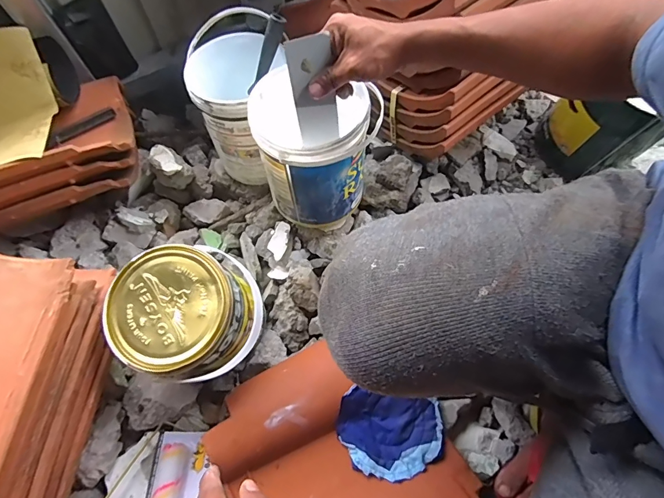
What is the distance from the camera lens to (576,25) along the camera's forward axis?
357mm

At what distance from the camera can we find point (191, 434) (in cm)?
61.8

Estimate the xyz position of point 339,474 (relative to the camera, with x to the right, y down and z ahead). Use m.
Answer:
(0.011, 0.324, 0.576)

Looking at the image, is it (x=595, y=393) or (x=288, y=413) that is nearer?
(x=595, y=393)

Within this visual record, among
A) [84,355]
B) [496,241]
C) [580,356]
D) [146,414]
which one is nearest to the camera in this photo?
[496,241]

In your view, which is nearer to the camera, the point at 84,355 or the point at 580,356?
the point at 580,356

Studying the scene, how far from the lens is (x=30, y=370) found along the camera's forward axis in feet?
1.45

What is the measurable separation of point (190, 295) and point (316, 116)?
0.911 ft

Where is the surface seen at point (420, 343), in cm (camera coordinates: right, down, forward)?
(6.1, 6.5, 27.5)

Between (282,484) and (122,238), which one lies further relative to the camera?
(122,238)

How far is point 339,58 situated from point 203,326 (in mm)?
358

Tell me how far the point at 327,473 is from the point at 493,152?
60.9 centimetres

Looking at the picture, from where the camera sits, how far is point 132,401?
0.63 m

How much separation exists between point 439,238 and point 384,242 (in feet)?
0.14

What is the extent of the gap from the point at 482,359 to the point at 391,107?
51.5 centimetres

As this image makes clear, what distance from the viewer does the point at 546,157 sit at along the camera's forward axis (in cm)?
74.0

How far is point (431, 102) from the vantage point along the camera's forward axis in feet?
2.01

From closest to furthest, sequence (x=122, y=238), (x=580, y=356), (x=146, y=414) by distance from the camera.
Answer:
(x=580, y=356)
(x=146, y=414)
(x=122, y=238)

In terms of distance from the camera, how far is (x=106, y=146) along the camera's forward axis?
618 mm

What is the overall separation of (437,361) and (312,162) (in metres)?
0.33

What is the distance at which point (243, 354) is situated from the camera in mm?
477

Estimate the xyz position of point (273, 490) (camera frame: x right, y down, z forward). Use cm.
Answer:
(-8.0, 32.9, 54.6)

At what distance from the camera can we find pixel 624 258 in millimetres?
349
